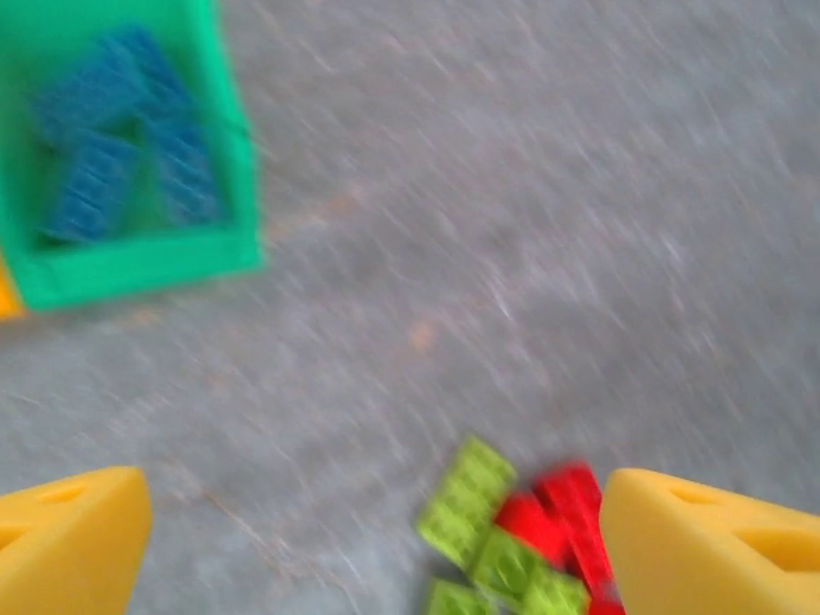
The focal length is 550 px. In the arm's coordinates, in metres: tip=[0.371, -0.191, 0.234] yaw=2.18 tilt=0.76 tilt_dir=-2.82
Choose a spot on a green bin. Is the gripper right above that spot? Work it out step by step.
Green bin: at (229, 164)
Where the gripper would land: (274, 460)
Offset right in the image ≈ -0.033 m
Offset up in the image ≈ 0.146 m
Image right, in the arm's axes = (cos(yaw), sin(yaw)) = (cos(2.18), sin(2.18)) = (-0.572, 0.820)
Image up, in the arm's axes = (-sin(yaw), cos(yaw)) = (-0.820, -0.572)
Move = offset right × image right + offset up × image up = -0.033 × (-0.572, 0.820) + 0.146 × (-0.820, -0.572) = (-0.101, -0.111) m
New position = tip + move = (0.371, -0.191) + (-0.101, -0.111) = (0.270, -0.302) m
Length of the move = √((-0.101)² + (-0.111)²) = 0.150 m
Lined up (within 0.02 m)? 0.150 ≥ 0.02, so no
